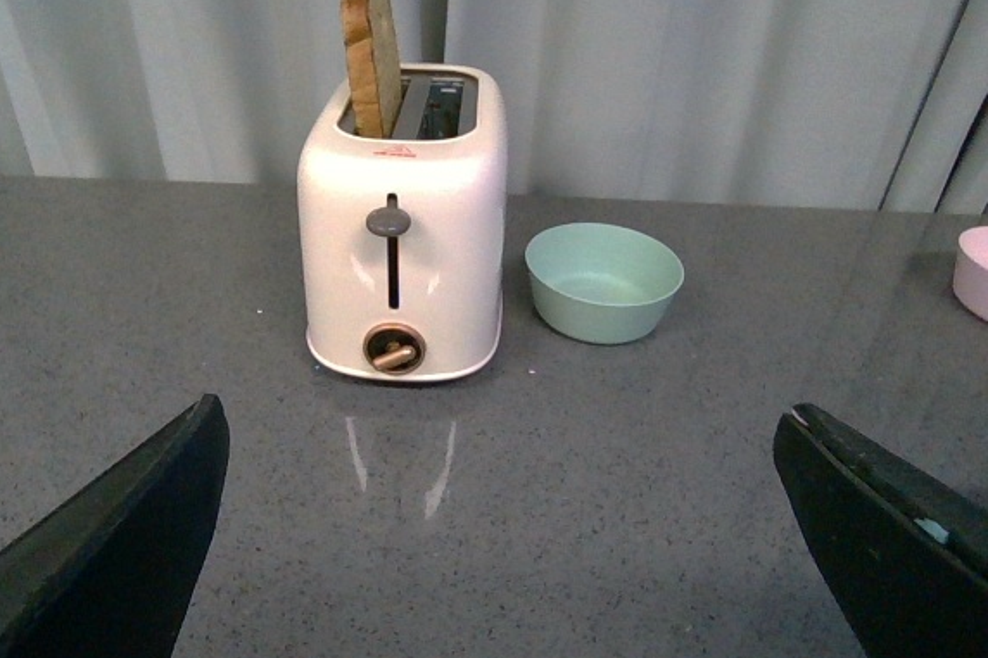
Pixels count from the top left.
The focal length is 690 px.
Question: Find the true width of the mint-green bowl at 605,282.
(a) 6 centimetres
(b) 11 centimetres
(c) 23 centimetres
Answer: b

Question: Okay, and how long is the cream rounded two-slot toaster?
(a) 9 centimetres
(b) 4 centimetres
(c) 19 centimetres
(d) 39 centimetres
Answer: c

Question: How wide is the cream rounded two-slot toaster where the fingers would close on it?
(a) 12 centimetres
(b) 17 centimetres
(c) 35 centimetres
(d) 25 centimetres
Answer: a

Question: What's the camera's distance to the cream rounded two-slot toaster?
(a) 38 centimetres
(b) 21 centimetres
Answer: a

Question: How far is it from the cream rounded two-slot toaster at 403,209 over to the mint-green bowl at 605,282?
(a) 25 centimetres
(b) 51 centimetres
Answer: a

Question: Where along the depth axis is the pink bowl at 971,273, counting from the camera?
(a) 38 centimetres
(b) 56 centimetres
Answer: b

